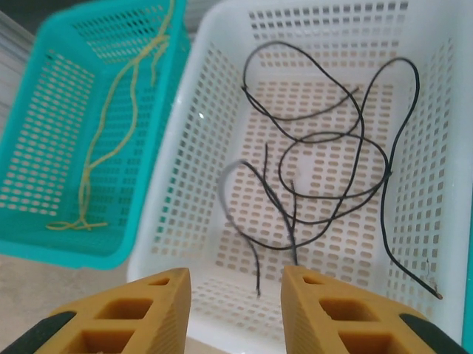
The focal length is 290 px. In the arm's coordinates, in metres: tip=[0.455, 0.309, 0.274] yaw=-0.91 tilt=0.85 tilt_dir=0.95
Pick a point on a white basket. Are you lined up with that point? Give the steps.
White basket: at (171, 222)
Going straight down, the gripper lands at: (310, 277)
Error right in the picture ≈ -0.132 m
Error up in the picture ≈ 0.056 m
Picture right, in the arm's axes = (cos(yaw), sin(yaw)) = (cos(-0.91), sin(-0.91)) = (0.614, -0.790)
Picture up, in the arm's axes = (-sin(yaw), cos(yaw)) = (0.790, 0.614)
Move = error right * picture right + error up * picture up = -0.132 * (0.614, -0.790) + 0.056 * (0.790, 0.614) = (-0.037, 0.139) m
New position = tip + move = (0.455, 0.309) + (-0.037, 0.139) = (0.418, 0.448) m
Length of the move = sqrt((-0.037)^2 + 0.139^2) = 0.144 m
Lined up (within 0.02 m)? 0.144 >= 0.02, so no
